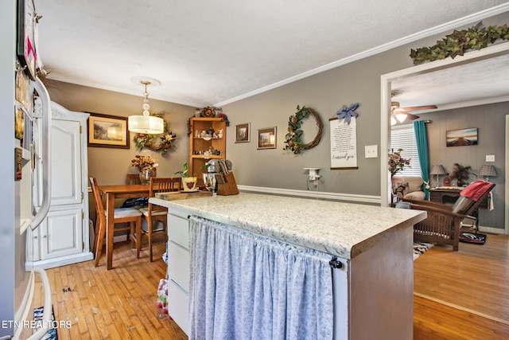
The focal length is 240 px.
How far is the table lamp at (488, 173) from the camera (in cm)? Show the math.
Endpoints: (477, 174), (496, 174)
Actual size: about 34.0 cm
Apparent size = 496 - 477 = 19 px
Distance = focal length * actual size / apparent size = 240 * 34.0 / 19 = 429.5 cm
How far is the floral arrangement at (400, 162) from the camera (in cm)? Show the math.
Endpoints: (392, 148), (392, 176)
Actual size: about 37.4 cm
Apparent size = 176 - 148 = 28 px
Distance = focal length * actual size / apparent size = 240 * 37.4 / 28 = 320.6 cm
